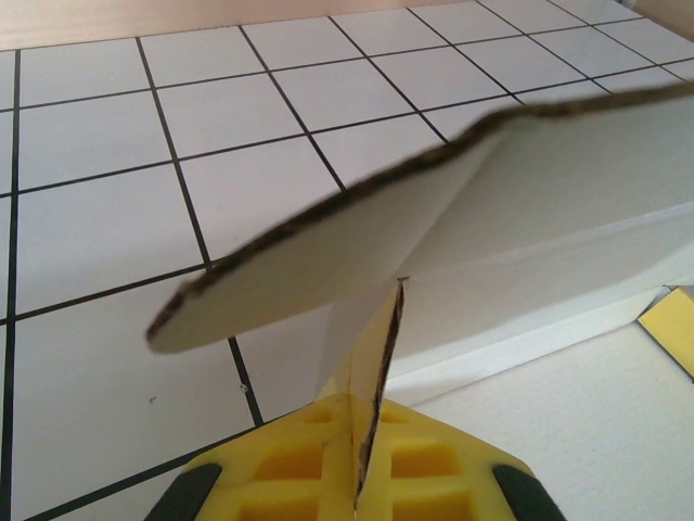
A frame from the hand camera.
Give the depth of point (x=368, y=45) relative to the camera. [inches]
17.1 in
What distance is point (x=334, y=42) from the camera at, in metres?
0.431 m
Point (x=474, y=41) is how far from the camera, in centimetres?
45.7 cm
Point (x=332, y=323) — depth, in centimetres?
22.8 cm
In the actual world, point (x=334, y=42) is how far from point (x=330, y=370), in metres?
0.352 m
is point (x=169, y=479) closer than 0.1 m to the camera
no
